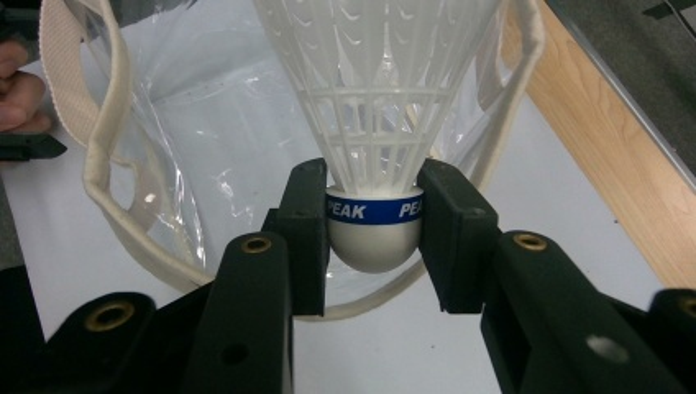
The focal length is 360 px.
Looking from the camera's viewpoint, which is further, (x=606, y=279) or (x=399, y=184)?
(x=606, y=279)

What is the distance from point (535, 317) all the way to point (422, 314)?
26.3 cm

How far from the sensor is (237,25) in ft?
1.173

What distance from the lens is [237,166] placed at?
13.41 inches

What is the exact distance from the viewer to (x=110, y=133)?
12.9cm

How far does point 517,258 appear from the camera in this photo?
0.069 m

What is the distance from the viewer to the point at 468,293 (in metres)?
0.082

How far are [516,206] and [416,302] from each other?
0.424 feet

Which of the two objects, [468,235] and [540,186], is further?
[540,186]

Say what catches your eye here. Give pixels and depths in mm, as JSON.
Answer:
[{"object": "shuttlecock", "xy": [376, 217], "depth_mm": 91}]

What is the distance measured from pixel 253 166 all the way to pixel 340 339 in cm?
17.5

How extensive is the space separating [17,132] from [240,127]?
0.563 feet

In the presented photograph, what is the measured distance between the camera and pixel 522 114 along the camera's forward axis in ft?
1.156

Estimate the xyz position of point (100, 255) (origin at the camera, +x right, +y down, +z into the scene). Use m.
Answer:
(-0.221, 0.053, 0.318)

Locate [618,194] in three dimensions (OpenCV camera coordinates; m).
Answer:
(0.269, -0.002, 0.352)

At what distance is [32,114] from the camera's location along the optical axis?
0.284 m

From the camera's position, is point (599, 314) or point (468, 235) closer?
point (599, 314)

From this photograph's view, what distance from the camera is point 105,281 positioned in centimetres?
31.2
